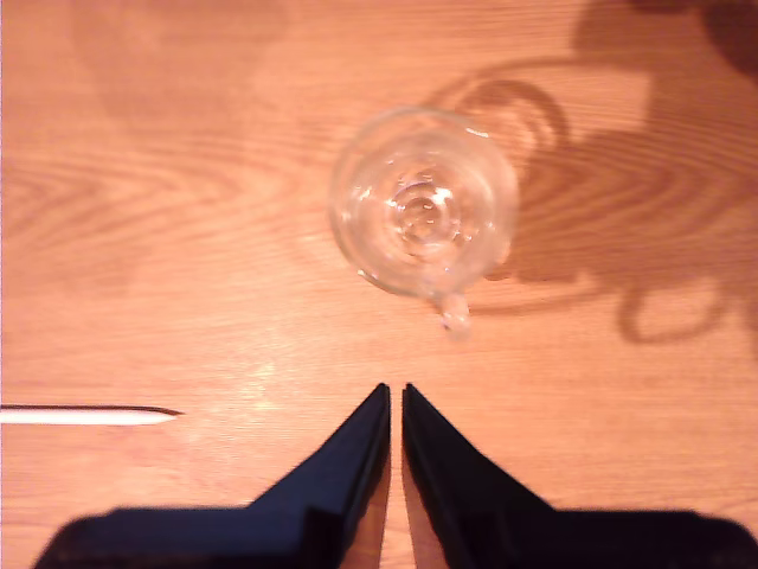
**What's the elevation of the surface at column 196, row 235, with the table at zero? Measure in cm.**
Its height is 0.0 centimeters.

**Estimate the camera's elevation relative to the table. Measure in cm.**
The camera is at 29.4 centimeters.

